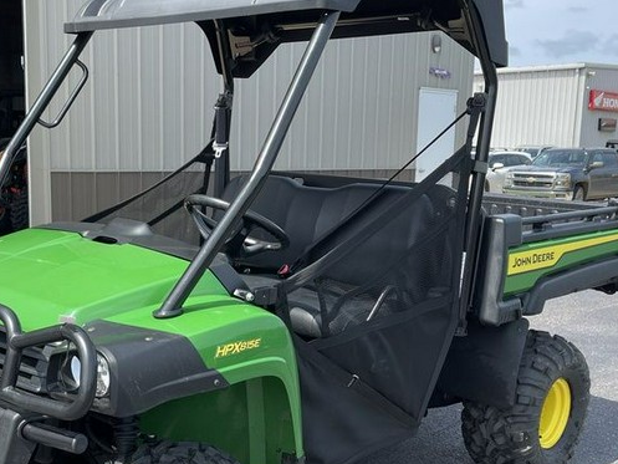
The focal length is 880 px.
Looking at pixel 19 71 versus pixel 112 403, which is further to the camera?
pixel 19 71

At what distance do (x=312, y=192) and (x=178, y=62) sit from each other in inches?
206

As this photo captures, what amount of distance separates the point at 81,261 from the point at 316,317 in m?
0.83

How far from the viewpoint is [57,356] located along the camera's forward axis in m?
2.30

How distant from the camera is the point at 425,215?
11.3 feet

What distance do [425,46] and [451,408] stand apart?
26.7 ft

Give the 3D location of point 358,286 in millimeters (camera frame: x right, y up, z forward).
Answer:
(178, -199, 3223)

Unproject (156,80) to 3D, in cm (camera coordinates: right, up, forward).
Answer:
(-150, 149, 872)

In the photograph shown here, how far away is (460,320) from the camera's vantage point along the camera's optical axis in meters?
3.62

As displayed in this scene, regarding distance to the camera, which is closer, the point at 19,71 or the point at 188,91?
the point at 188,91

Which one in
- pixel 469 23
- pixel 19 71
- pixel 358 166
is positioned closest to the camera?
pixel 469 23

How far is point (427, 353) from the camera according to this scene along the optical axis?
3446 millimetres

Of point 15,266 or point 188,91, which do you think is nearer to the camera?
point 15,266

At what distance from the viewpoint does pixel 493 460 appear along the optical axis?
155 inches

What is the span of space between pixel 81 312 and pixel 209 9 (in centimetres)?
111

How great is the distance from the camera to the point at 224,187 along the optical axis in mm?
4173

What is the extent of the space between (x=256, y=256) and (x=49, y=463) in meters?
1.32

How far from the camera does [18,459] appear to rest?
2.28 meters

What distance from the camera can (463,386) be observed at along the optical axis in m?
3.91

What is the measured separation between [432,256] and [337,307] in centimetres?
54

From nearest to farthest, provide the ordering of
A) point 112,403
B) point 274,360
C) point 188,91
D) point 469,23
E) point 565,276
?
point 112,403
point 274,360
point 469,23
point 565,276
point 188,91

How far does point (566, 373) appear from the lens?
4.09 meters

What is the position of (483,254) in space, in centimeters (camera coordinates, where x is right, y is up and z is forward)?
(71, -9, 368)
